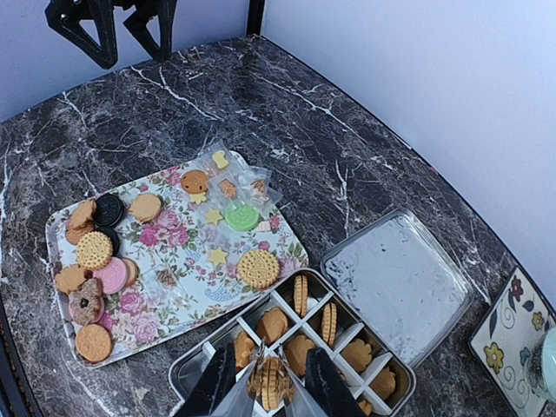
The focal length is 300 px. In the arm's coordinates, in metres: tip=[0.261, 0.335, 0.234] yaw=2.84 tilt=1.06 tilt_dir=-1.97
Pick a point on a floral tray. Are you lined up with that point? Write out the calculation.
Floral tray: at (178, 293)
Going straight down, the gripper lands at: (233, 380)
Offset right in the picture ≈ -0.067 m
Offset up in the picture ≈ 0.091 m
Picture right, in the arm's axes = (cos(yaw), sin(yaw)) = (cos(2.84), sin(2.84)) = (-0.955, 0.297)
Picture up, in the arm's axes = (-sin(yaw), cos(yaw)) = (-0.297, -0.955)
Move = offset right × picture right + offset up × picture up = -0.067 × (-0.955, 0.297) + 0.091 × (-0.297, -0.955) = (0.037, -0.107) m
Target = tip + move = (0.261, 0.335) + (0.037, -0.107) = (0.298, 0.228) m
Distance to move = √(0.037² + (-0.107)²) = 0.113 m
Lined up (within 0.02 m)? 0.113 ≥ 0.02, so no
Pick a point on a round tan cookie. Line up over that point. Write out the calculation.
Round tan cookie: at (95, 245)
Going straight down, the gripper lands at: (233, 380)
Offset right in the picture ≈ -0.170 m
Offset up in the picture ≈ 0.127 m
Picture right, in the arm's axes = (cos(yaw), sin(yaw)) = (cos(2.84), sin(2.84)) = (-0.955, 0.297)
Picture up, in the arm's axes = (-sin(yaw), cos(yaw)) = (-0.297, -0.955)
Move = offset right × picture right + offset up × picture up = -0.170 × (-0.955, 0.297) + 0.127 × (-0.297, -0.955) = (0.125, -0.172) m
Target = tip + move = (0.261, 0.335) + (0.125, -0.172) = (0.386, 0.163) m
Distance to move = √(0.125² + (-0.172)²) = 0.213 m
Lined up before moving (within 0.02 m)? 0.213 ≥ 0.02, so no
